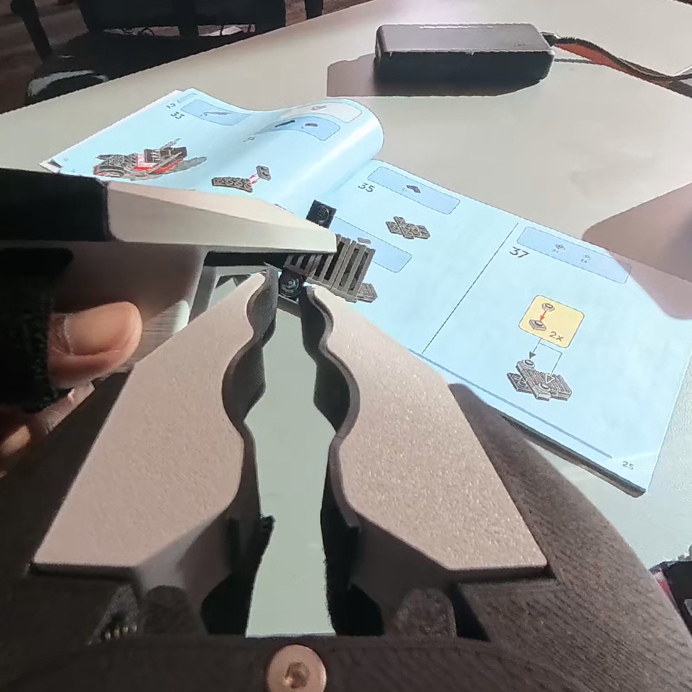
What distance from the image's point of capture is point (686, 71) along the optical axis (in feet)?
1.390

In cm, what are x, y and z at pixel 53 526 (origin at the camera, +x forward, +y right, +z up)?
(6.6, -4.0, -2.4)

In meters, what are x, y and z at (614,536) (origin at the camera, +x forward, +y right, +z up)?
(0.074, 0.036, -0.026)

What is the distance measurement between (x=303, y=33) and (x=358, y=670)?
0.507 meters

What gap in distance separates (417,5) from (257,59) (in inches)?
7.45

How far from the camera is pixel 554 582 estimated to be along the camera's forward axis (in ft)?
0.223

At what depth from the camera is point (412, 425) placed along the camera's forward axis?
0.290 ft

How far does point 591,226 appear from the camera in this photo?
297 mm

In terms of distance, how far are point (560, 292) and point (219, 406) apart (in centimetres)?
22.0

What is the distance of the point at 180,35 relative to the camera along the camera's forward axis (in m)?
1.127

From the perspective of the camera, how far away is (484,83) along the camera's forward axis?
1.307 ft

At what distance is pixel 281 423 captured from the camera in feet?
0.682

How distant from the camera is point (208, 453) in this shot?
7.8 cm

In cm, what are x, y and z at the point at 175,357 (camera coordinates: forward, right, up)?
(9.8, -3.4, -0.2)

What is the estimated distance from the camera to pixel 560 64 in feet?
1.390
